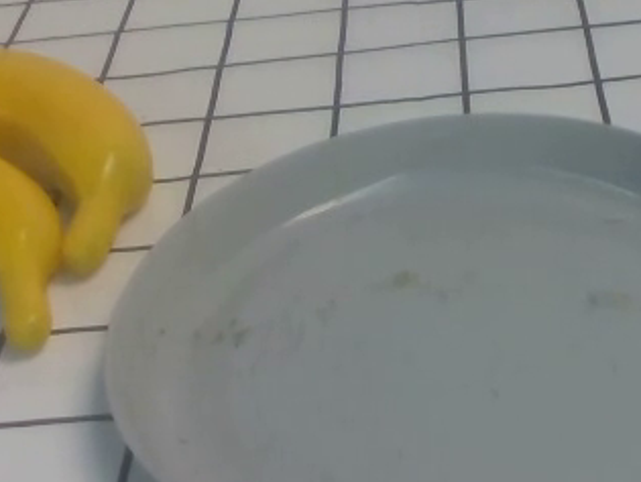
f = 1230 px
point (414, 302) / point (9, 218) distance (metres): 0.130
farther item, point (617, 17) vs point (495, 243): point (617, 17)
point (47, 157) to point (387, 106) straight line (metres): 0.124
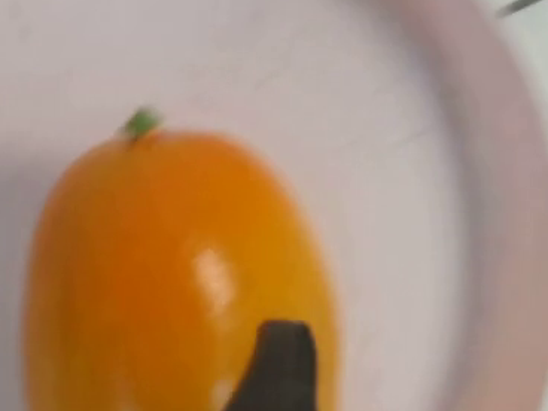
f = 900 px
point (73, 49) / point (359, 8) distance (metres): 0.066
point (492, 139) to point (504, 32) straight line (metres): 0.025
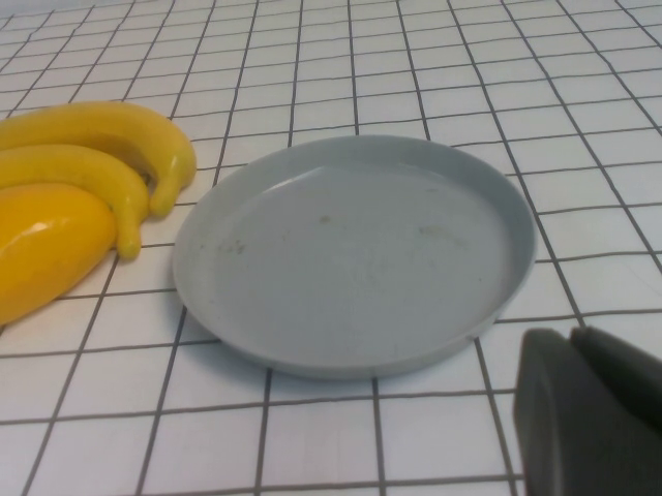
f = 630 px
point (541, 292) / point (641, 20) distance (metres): 0.354
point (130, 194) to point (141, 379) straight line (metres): 0.131
